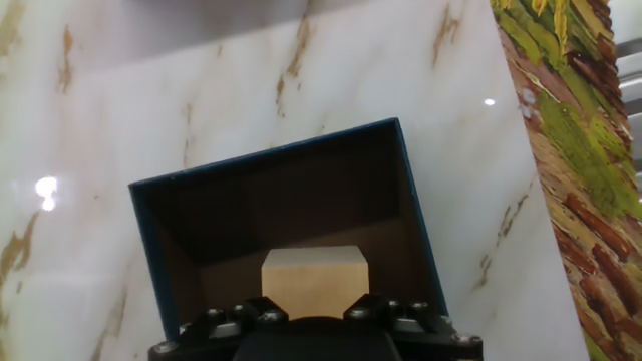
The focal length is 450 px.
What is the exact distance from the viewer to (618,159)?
1.022ft

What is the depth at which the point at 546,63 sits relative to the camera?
1.019 feet

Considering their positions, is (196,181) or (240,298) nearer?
(196,181)

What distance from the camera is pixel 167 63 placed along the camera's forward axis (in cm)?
30.7

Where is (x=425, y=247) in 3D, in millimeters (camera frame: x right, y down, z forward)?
(54, 38, 242)

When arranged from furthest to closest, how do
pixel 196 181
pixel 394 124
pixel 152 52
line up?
pixel 152 52
pixel 196 181
pixel 394 124

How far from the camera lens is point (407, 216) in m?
0.283

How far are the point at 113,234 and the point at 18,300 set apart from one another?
8.0 cm

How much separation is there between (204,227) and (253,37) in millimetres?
132

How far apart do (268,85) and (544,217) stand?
20.8 cm

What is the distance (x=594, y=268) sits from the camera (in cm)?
31.2

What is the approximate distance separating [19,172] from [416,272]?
0.903ft

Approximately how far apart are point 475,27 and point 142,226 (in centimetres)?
24.5

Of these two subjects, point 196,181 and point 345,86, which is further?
point 345,86

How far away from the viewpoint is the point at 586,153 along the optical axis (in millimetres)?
311

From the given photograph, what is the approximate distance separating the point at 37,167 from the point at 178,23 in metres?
0.136

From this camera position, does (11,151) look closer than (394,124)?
No

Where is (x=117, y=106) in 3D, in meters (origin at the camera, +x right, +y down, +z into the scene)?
(-0.139, -0.047, 0.307)

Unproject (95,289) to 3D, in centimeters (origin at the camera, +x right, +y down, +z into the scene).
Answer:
(-15.5, 7.7, 31.0)

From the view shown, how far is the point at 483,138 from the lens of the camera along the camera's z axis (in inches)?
12.18

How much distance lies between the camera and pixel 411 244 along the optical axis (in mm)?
293

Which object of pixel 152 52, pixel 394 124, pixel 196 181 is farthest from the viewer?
pixel 152 52

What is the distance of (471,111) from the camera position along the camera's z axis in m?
0.309
